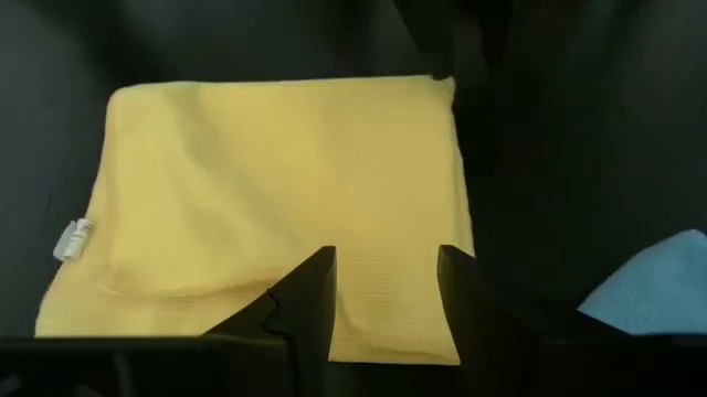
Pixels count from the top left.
Question: Select one: which is farther from the gripper's fingertips, the white tag at [74, 229] or the cloth at [649, 301]?
A: the white tag
B: the cloth
Answer: A

Question: On which side of the yellow towel at [259, 171] does the gripper appear in the picture, right or left?
A: right
B: left
Answer: A

Question: On the screen, which way vertically is the yellow towel at [259, 171] from the cloth at [649, 301]? Up or down?
A: up
B: down
Answer: A

